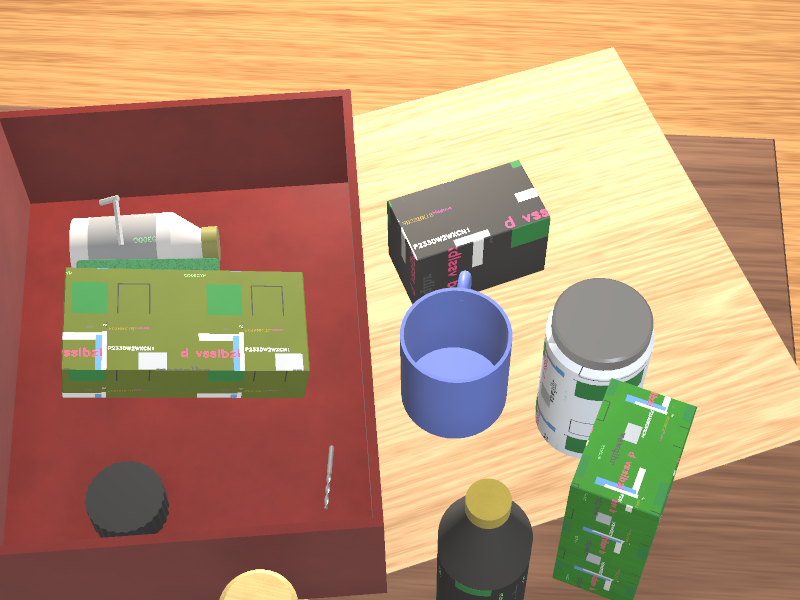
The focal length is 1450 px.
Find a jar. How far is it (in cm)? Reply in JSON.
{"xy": [589, 356], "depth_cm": 103.4}
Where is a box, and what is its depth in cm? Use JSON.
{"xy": [621, 490], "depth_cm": 96.7}
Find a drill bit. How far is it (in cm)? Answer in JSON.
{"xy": [329, 475], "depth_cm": 114.6}
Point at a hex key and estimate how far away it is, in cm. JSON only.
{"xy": [117, 216], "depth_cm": 120.6}
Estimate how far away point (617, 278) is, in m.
1.25
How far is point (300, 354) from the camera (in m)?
1.08
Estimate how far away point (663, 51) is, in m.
2.33
